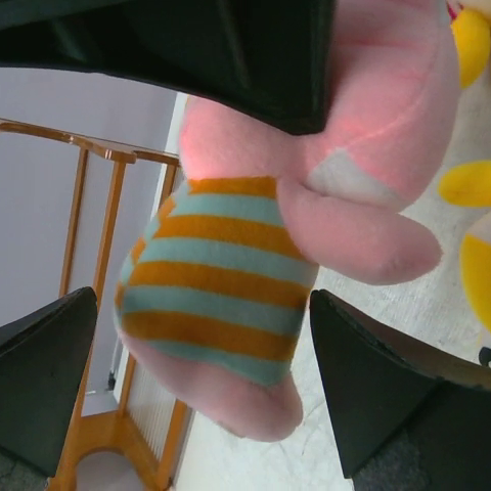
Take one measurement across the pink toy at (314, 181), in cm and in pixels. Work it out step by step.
True size ≈ 14.5 cm
Opposite edges: (150, 371), (448, 27)
Size in pixels = √((448 − 150)² + (371 − 27)²) = 455 px
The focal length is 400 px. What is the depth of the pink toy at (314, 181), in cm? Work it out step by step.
Distance = focal length × true size / size in pixels = 400 × 14.5 / 455 = 12.7 cm
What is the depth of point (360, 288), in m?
0.366
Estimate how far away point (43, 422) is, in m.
0.105
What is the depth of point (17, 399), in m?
0.092
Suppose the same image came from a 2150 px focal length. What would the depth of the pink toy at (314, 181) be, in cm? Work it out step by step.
Distance = focal length × true size / size in pixels = 2150 × 14.5 / 455 = 68.5 cm
